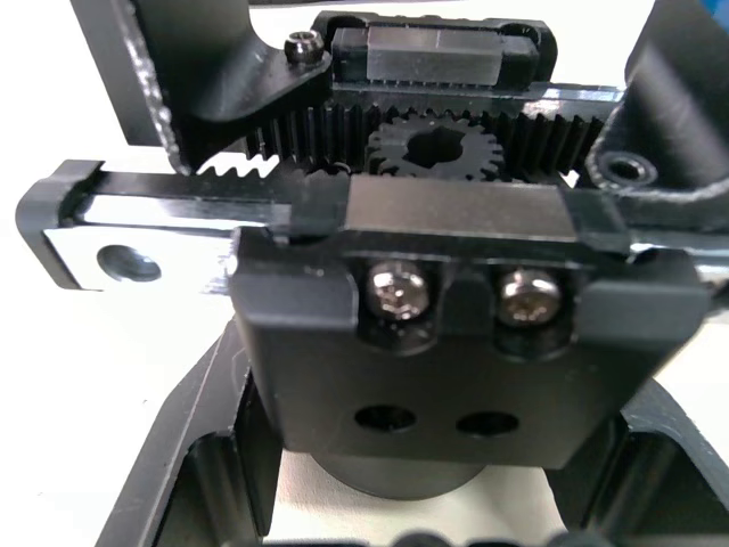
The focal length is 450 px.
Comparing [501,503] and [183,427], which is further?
[501,503]

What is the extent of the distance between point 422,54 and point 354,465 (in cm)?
7.6

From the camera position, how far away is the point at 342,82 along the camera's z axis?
0.247 ft

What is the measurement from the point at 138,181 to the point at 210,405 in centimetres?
3.3

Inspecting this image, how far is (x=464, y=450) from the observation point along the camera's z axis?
0.063 meters

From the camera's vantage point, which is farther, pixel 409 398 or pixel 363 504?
pixel 363 504

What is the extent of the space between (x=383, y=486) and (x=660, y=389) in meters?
0.053

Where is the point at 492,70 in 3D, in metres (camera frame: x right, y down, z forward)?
(0.022, -0.033, 0.073)

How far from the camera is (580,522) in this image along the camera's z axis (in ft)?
0.232

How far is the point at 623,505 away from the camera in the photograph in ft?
0.220

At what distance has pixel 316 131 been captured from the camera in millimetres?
72

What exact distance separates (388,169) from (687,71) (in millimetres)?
48

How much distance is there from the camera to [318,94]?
6.9 centimetres

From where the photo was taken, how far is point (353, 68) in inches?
2.94

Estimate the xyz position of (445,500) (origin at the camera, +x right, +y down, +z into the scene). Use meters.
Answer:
(0.018, 0.046, 0.089)

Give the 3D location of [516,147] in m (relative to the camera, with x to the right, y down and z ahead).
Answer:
(0.026, -0.020, 0.073)

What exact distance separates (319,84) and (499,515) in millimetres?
84

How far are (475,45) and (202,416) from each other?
0.071m

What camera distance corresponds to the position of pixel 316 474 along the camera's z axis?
0.299 feet

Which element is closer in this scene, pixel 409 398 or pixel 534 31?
pixel 409 398

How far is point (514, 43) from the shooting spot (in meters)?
0.074
